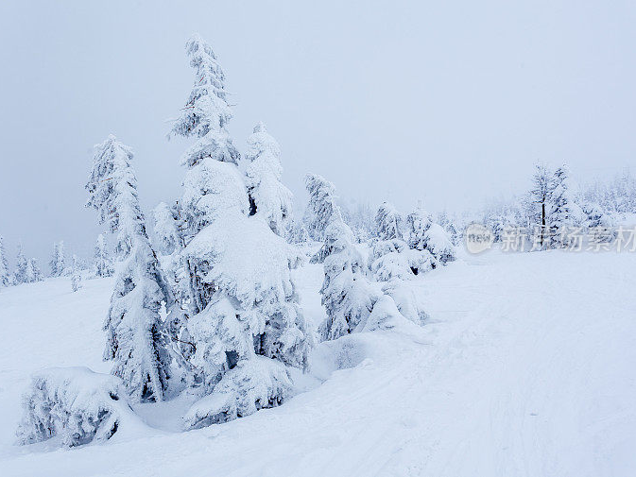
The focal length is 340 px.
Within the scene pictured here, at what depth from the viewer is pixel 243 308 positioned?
844cm

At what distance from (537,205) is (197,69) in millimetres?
44128

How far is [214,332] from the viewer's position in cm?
800

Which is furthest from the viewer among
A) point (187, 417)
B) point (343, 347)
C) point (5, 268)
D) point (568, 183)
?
point (5, 268)

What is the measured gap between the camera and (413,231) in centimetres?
3467

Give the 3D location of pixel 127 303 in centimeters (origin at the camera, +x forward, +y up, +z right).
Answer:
(985, -198, -581)

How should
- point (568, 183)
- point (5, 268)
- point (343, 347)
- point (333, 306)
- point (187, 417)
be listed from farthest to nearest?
point (5, 268) > point (568, 183) > point (333, 306) > point (343, 347) > point (187, 417)

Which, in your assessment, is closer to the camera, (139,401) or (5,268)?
(139,401)

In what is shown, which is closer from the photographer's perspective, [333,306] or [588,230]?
[333,306]

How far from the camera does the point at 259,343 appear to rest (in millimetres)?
9483

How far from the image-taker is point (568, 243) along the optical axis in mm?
39479

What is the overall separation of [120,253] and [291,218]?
5.58 m

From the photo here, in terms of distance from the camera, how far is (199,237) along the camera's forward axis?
819 centimetres

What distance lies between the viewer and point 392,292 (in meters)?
17.0

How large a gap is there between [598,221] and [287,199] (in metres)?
51.4

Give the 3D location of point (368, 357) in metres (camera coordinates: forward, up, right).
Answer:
(11.76, -4.13, 1.71)

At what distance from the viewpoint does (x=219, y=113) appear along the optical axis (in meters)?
9.30

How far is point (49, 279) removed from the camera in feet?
238

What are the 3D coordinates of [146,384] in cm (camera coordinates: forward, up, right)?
(1046, -471, -554)

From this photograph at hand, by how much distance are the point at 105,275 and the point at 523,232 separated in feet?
248

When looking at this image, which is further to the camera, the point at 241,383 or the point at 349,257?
the point at 349,257

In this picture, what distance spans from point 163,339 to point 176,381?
226 cm

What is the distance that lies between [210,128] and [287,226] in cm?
353
